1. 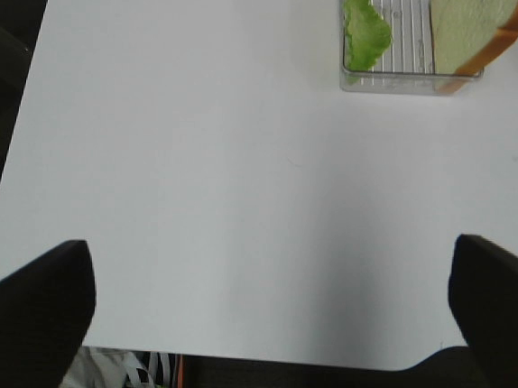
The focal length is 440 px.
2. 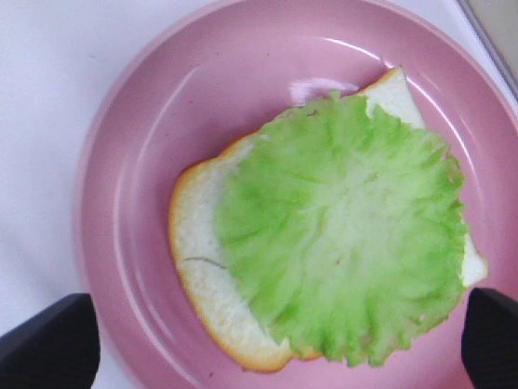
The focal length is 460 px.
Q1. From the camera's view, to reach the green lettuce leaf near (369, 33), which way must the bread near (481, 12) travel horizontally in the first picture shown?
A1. left

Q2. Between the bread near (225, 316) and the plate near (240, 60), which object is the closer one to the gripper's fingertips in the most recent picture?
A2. the bread

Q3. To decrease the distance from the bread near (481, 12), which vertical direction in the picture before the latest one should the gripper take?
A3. up

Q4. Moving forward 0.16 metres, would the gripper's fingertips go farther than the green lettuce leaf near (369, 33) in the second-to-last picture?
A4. nope

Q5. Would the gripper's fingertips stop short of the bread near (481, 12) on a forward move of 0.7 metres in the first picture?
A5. nope

